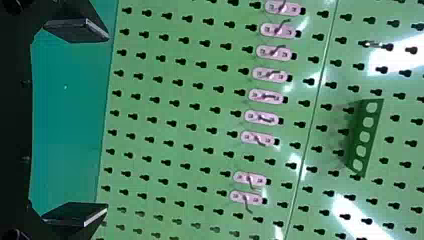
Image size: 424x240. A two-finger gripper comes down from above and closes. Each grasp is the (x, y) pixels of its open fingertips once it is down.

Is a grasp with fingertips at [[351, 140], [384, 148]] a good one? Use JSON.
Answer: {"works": true}

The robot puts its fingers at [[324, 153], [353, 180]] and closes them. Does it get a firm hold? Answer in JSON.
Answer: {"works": false, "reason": "slips"}

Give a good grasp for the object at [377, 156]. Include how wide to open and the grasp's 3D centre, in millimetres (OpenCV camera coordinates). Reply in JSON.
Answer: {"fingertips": [[354, 126], [382, 155]], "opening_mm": 84, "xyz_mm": [324, 39, 445]}

